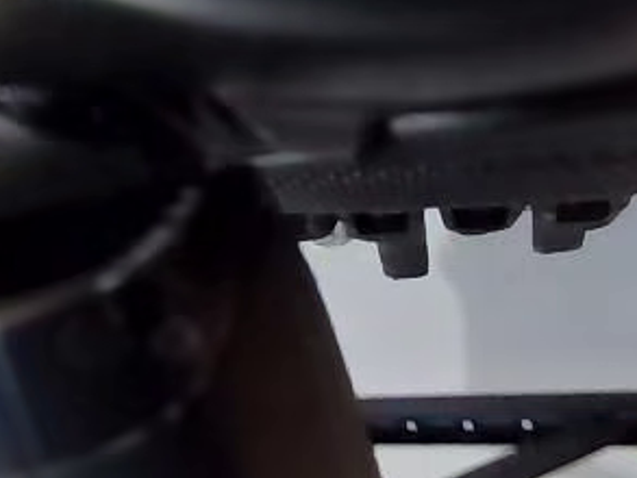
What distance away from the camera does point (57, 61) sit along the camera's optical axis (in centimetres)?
6.2

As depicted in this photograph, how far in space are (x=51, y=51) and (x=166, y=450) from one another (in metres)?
0.035

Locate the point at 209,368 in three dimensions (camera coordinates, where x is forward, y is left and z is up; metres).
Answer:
(0.054, 0.009, -0.011)

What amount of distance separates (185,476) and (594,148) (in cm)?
5.1

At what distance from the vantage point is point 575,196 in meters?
0.085

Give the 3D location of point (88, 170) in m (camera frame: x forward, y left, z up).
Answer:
(0.064, 0.021, 0.006)

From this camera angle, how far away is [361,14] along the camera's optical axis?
0.186ft

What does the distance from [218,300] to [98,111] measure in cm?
2.0

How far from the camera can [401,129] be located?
0.065 metres

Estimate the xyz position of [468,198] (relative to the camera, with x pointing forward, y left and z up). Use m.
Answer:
(0.084, -0.019, 0.005)

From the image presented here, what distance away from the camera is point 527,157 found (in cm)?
6.9

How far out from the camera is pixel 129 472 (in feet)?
0.161

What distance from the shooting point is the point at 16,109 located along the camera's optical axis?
0.211 feet

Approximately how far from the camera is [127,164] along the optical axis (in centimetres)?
6.3

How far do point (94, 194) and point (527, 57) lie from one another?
0.130 feet

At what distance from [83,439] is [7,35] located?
34mm

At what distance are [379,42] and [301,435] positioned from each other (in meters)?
0.037

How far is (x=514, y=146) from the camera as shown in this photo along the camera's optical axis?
67 mm
